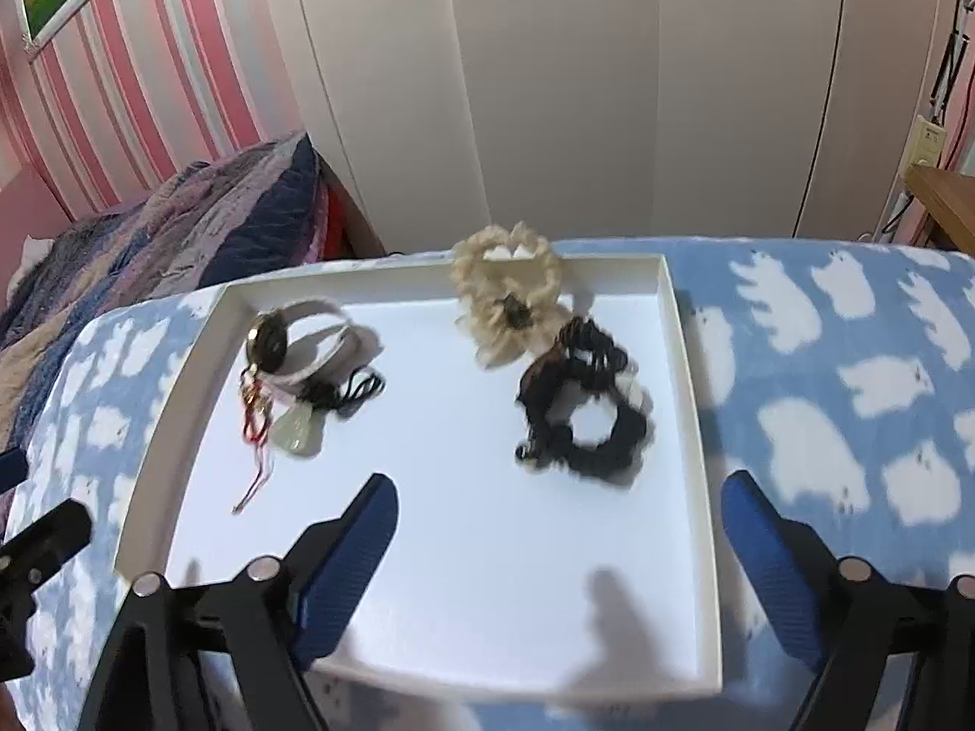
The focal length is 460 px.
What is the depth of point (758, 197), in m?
1.03
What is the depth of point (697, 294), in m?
0.30
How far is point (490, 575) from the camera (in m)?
0.20
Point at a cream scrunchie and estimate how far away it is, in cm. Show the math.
Pixel: (511, 317)
Opposite edges: (495, 226), (521, 354)
Size in pixels = √((521 - 495)² + (354 - 226)²) = 131 px
Real size ≈ 8.1 cm
Distance = focal length × real size / size in pixels = 460 × 8.1 / 131 = 28.4 cm
